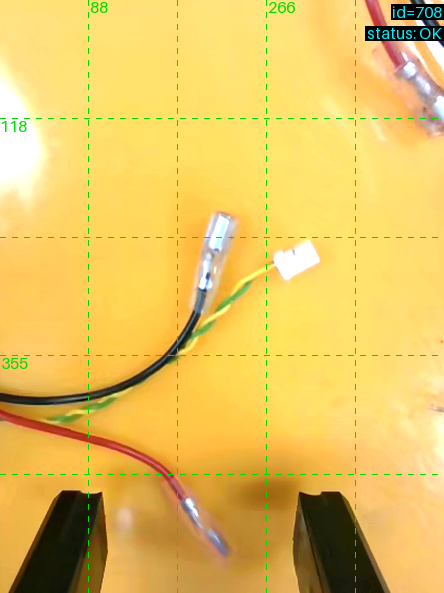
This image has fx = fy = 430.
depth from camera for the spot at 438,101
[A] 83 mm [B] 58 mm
[A] 83 mm
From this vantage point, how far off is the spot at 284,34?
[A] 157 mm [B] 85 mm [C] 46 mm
[B] 85 mm
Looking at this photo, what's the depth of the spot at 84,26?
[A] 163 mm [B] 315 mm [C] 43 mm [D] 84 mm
[D] 84 mm
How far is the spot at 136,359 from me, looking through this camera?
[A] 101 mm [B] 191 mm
[A] 101 mm
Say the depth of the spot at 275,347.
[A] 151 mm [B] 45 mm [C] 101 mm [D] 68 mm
[C] 101 mm
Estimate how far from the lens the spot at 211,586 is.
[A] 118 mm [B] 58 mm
[A] 118 mm
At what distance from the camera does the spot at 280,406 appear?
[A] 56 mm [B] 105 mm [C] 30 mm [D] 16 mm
[B] 105 mm
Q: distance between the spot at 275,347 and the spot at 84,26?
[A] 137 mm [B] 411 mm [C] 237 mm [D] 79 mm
[D] 79 mm
